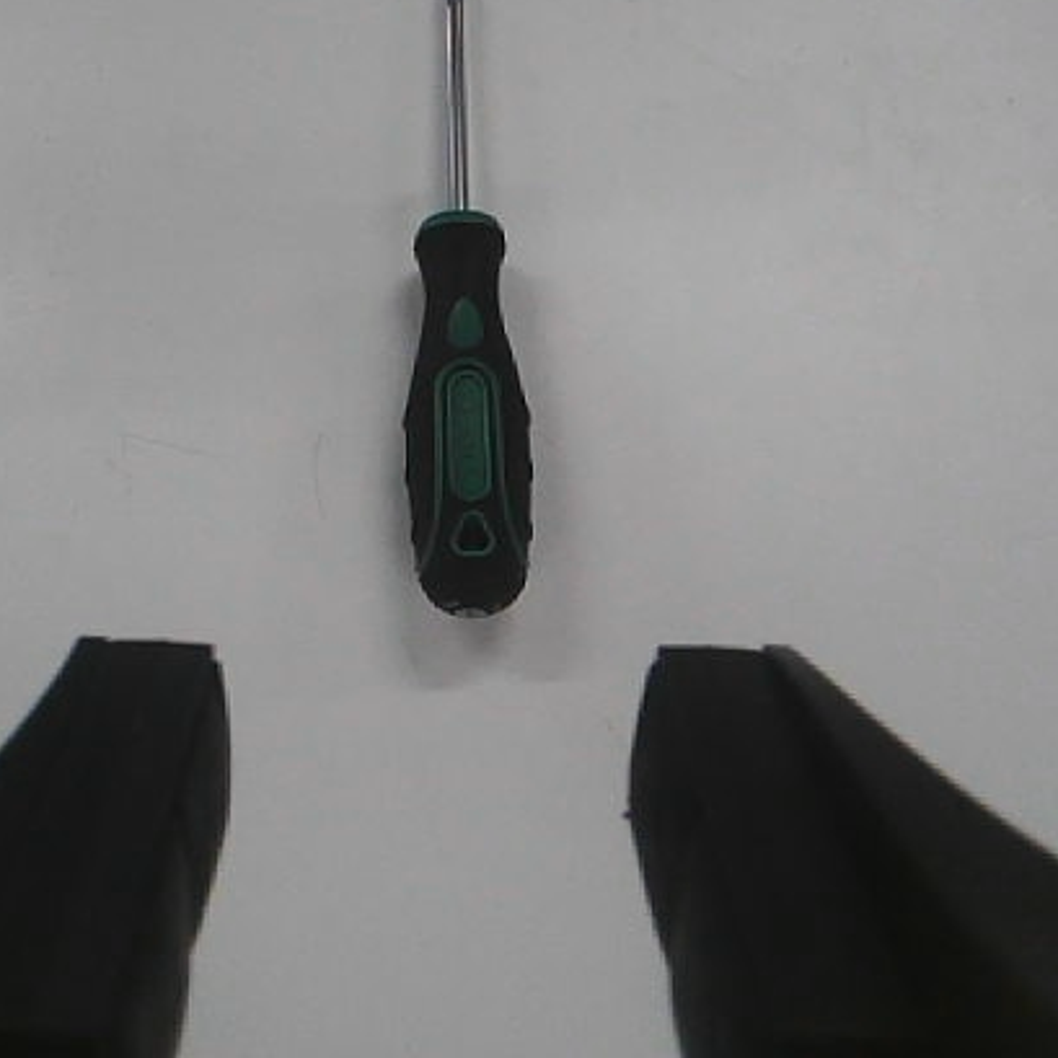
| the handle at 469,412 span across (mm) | 30 |
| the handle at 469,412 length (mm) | 107 |
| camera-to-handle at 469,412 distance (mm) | 313 |
